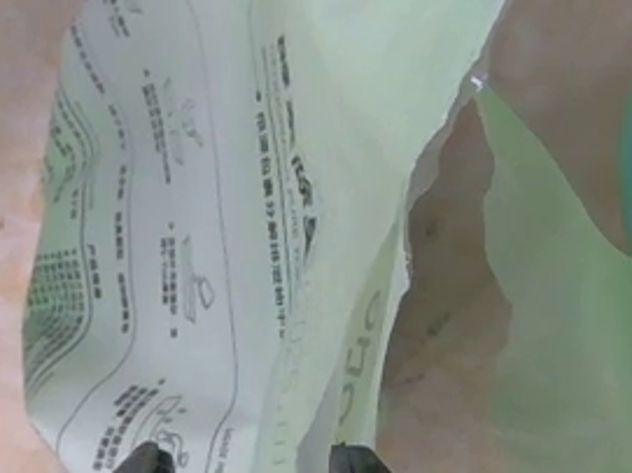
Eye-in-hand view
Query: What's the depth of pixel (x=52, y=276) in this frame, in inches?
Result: 13.3 inches.
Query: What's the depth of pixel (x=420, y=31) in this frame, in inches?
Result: 6.4 inches.
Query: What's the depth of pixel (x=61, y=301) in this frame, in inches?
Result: 13.0 inches.
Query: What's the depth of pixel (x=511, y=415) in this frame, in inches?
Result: 13.6 inches.
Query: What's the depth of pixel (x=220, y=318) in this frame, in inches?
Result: 10.8 inches.
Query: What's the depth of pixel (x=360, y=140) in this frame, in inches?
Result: 6.6 inches.
